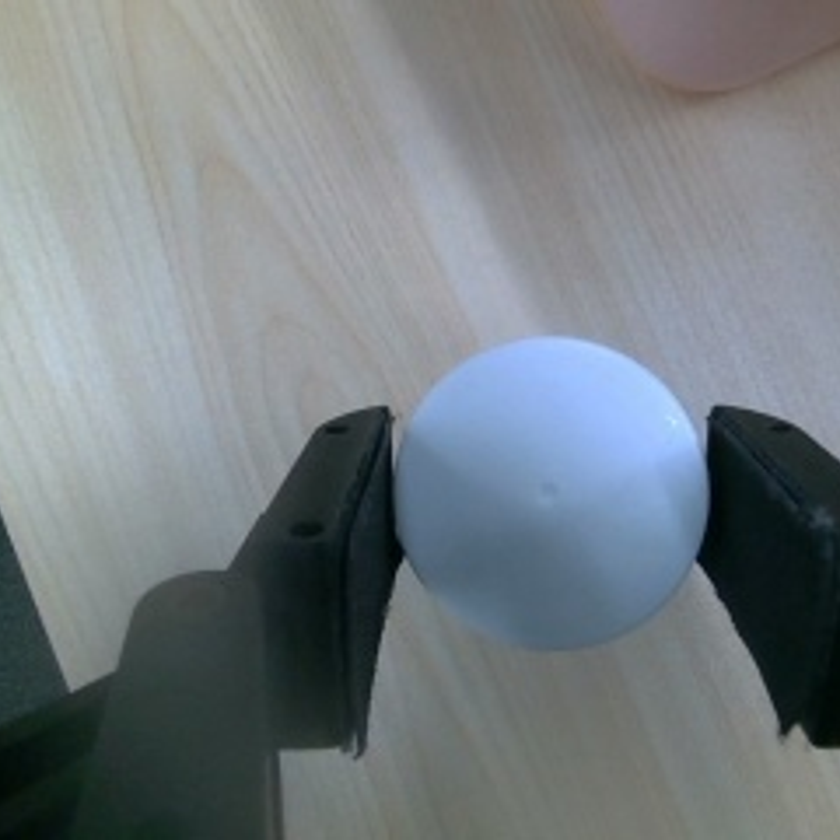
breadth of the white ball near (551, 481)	1.5 in.
